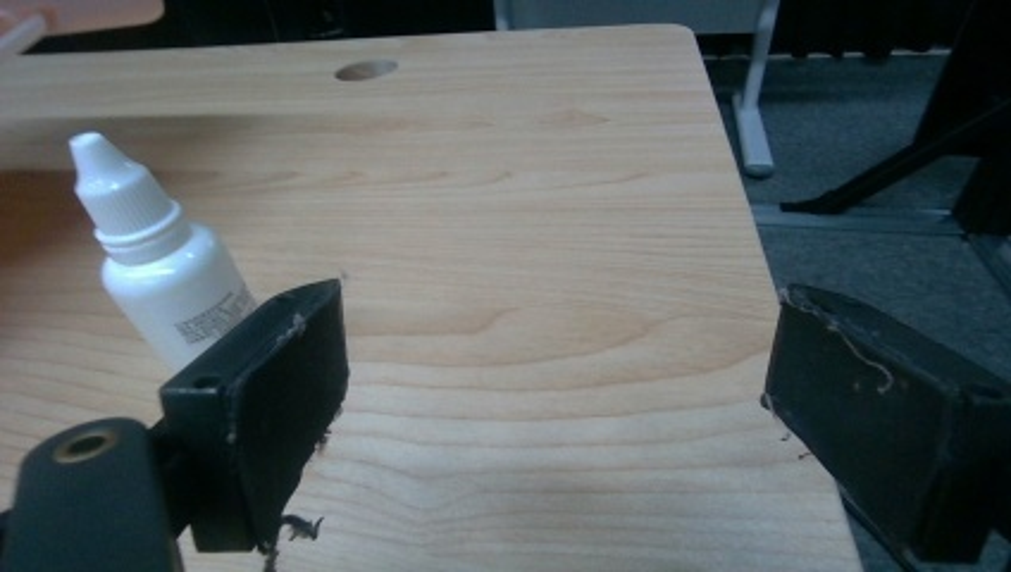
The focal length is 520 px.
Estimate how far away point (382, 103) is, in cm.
34.9
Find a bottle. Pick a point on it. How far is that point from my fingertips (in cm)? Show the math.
Where the fingertips would meet: pixel (545, 315), depth ≈ 11.2 cm
Bottle: pixel (160, 265), depth ≈ 13.7 cm
Forward = object depth - fingertip depth = 13.7 - 11.2 = 2.5 cm
Right of the fingertips ≈ -10.0 cm
Down from the fingertips ≈ -1.2 cm
Total distance = √(forward² + right² + down²) = √(2.5² + (-10.0)² + (-1.2)²) = 10.4 cm
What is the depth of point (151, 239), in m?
0.134
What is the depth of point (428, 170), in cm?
27.1
